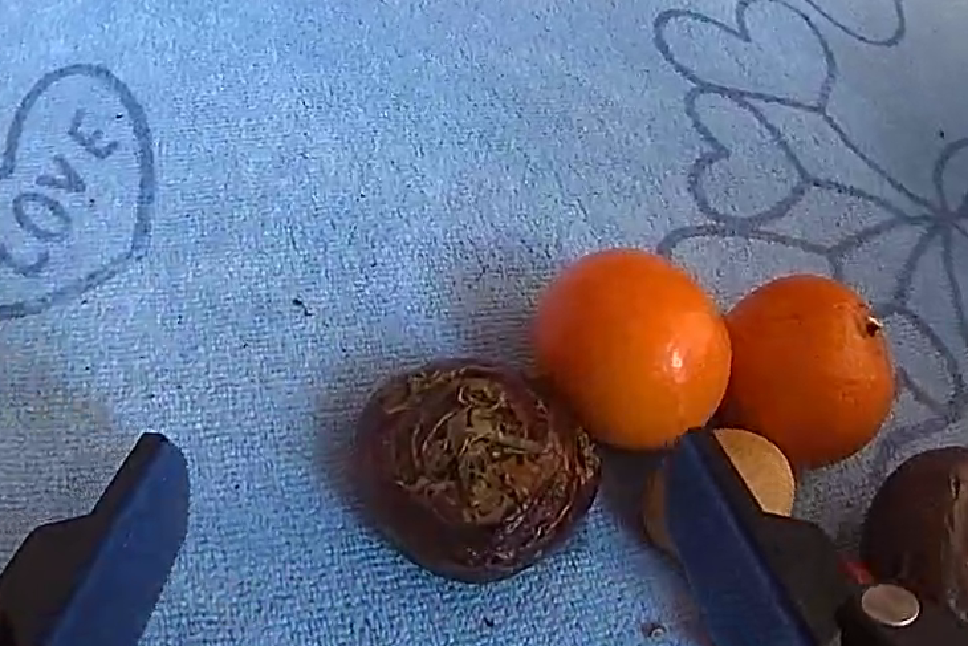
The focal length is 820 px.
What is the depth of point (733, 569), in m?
0.088
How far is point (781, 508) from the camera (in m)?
0.133
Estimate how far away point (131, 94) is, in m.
0.207
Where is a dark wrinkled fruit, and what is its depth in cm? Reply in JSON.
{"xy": [480, 486], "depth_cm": 12.5}
